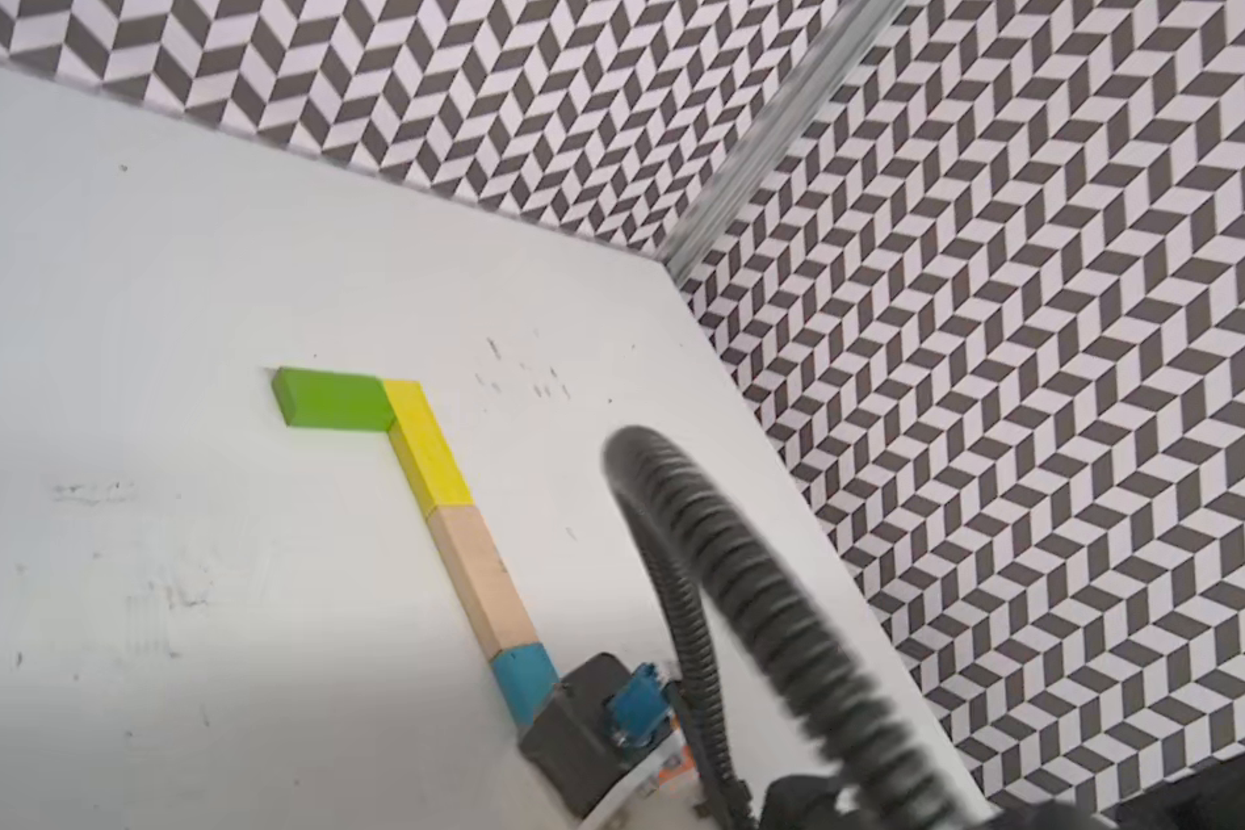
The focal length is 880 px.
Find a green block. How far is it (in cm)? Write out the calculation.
Position in the image: (321, 399)
Opposite edges: (275, 394), (391, 407)
Size in pixels = √((391 − 275)² + (407 − 394)²) = 117 px
Real size ≈ 6.7 cm
Distance = focal length × real size ÷ size in pixels = 880 × 6.7 ÷ 117 = 50.4 cm
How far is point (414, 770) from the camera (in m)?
0.414
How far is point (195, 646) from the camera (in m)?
0.380
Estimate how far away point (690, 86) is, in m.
0.827
